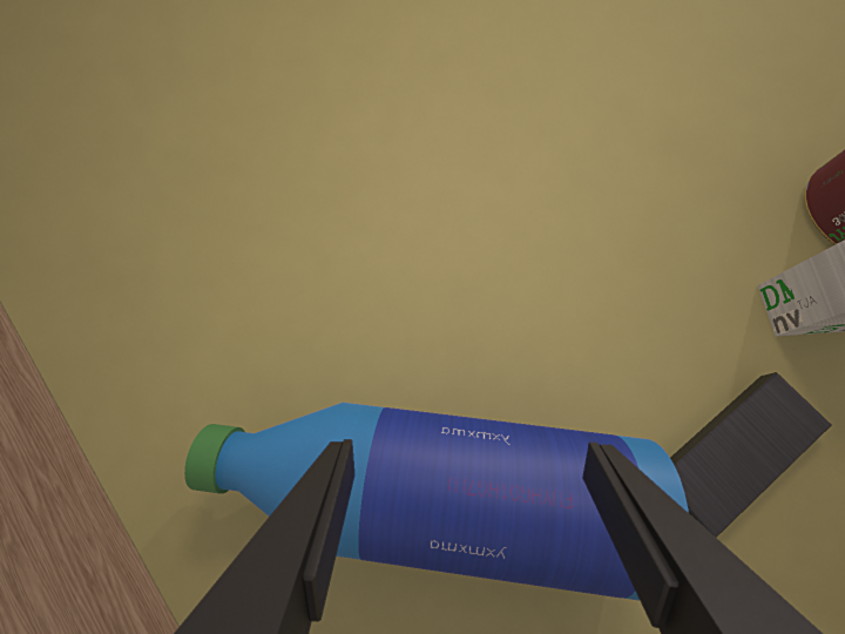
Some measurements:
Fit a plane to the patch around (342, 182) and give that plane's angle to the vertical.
90°.
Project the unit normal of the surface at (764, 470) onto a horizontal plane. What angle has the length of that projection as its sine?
0°.
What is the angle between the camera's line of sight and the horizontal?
72°.
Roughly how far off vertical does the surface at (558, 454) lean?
52°.
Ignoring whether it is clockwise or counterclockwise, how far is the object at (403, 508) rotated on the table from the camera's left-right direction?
7°.
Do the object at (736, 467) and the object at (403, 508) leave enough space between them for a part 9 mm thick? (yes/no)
Yes.
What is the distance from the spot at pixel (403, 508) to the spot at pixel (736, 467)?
170 mm.
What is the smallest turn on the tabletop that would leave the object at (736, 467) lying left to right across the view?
37°.
